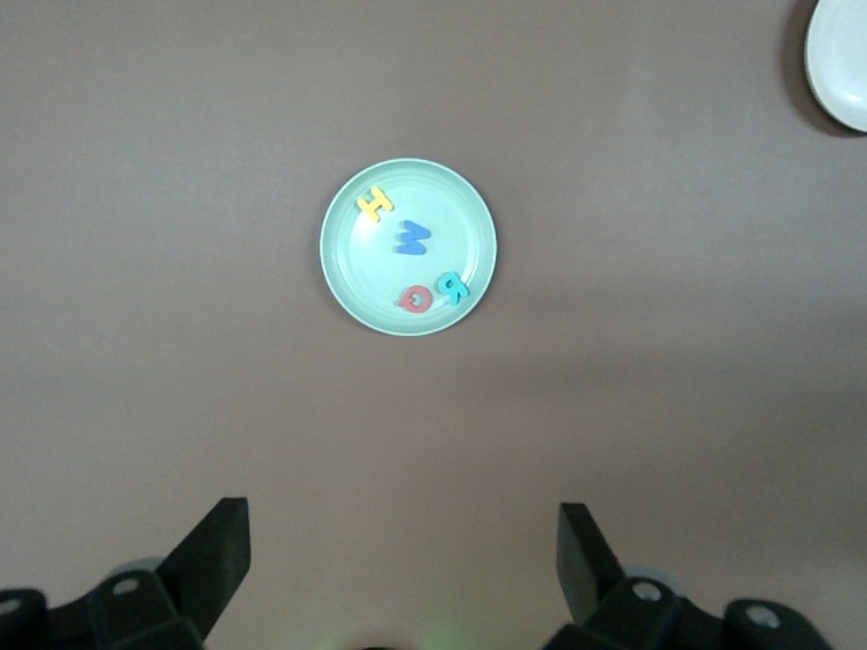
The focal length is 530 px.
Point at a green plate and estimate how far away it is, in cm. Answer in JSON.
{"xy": [470, 228], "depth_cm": 60.7}
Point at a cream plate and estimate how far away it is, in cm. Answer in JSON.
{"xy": [843, 69], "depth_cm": 60.5}
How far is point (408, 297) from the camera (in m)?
0.62
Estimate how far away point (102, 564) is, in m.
0.67
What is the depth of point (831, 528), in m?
0.72
